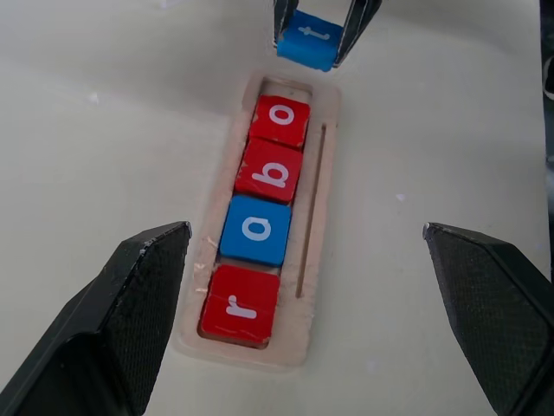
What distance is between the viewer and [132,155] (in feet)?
0.584

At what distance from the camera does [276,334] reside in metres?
0.151

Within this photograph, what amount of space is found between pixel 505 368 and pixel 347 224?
11.8 cm

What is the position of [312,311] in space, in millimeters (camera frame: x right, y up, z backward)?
(16, -47, -158)

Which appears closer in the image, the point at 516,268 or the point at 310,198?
the point at 516,268

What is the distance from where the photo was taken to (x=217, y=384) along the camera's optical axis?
14.2cm

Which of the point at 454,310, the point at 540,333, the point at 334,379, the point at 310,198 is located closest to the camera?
the point at 540,333

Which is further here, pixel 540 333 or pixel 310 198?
pixel 310 198

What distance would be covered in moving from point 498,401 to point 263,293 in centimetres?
10.1

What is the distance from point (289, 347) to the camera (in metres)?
0.151

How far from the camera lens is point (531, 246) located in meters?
0.194

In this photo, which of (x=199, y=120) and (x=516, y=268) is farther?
(x=199, y=120)

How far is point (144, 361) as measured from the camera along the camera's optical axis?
0.070 m

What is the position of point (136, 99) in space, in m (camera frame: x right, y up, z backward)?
(-0.079, 0.063, -0.191)

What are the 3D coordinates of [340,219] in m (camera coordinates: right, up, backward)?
(0.034, -0.005, -0.181)

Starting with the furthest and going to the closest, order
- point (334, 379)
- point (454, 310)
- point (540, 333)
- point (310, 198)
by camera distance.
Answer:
1. point (310, 198)
2. point (334, 379)
3. point (454, 310)
4. point (540, 333)

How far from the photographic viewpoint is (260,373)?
0.146 meters

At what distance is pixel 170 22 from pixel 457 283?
0.222m

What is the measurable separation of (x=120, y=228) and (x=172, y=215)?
2.5 cm

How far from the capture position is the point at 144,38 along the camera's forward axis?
0.209 m

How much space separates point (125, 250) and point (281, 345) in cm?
9.9

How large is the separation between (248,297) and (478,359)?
97mm

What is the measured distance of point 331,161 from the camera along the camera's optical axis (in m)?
0.191
